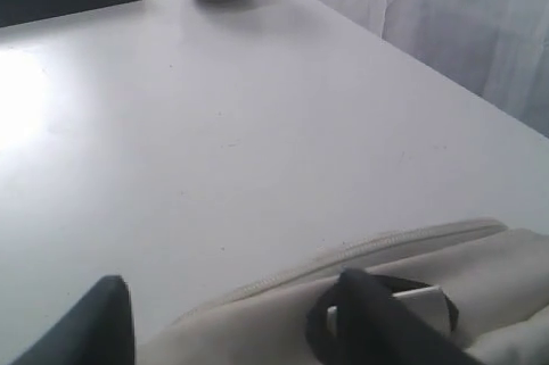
Is the gap between the fingertips and the zipper at (486,224) smaller than 7 cm? Write 1 for yes and 0 for no. Answer: 0
